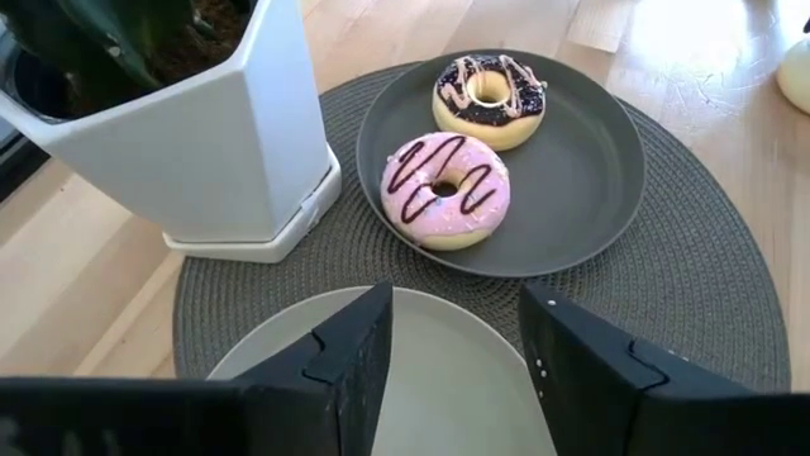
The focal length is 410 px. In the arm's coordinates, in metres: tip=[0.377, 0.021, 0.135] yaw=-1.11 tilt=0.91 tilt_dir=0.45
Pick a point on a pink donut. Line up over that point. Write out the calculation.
Pink donut: at (446, 190)
Going straight down, the gripper lands at: (426, 397)
Offset right in the image ≈ 0.014 m
Offset up in the image ≈ 0.120 m
Image right, in the arm's axes = (cos(yaw), sin(yaw)) = (cos(-1.11), sin(-1.11)) = (0.445, -0.896)
Image up, in the arm's axes = (-sin(yaw), cos(yaw)) = (0.896, 0.445)
Move = offset right * image right + offset up * image up = 0.014 * (0.445, -0.896) + 0.120 * (0.896, 0.445) = (0.114, 0.041) m
New position = tip + move = (0.377, 0.021) + (0.114, 0.041) = (0.491, 0.062) m
Length of the move = sqrt(0.114^2 + 0.041^2) = 0.121 m
Lined up before moving (within 0.02 m)? 0.121 >= 0.02, so no
